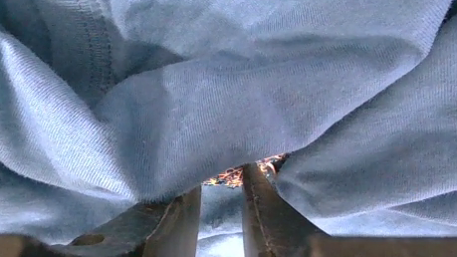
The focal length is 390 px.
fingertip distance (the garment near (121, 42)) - 0.058m
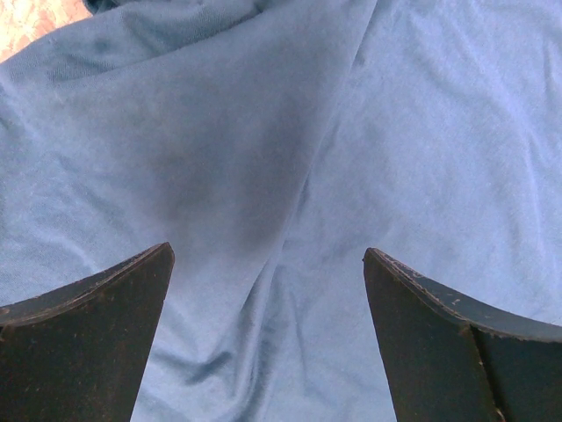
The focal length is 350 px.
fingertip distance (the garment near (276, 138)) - 0.087m
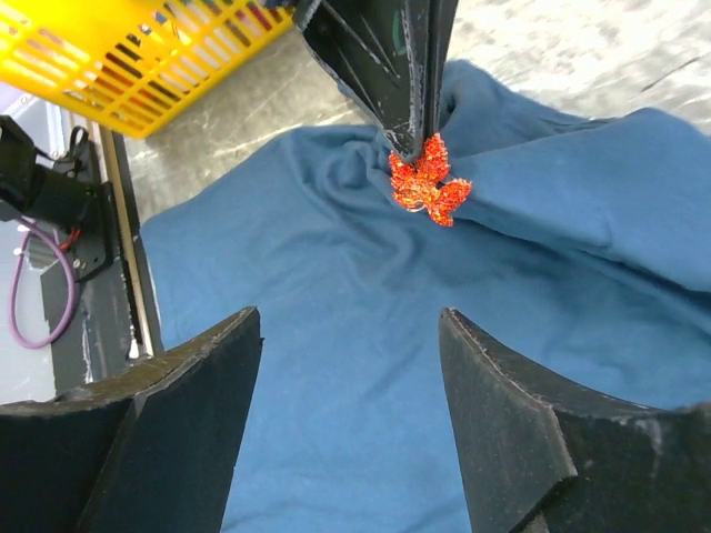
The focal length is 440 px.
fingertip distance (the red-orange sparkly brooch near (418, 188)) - 0.098m
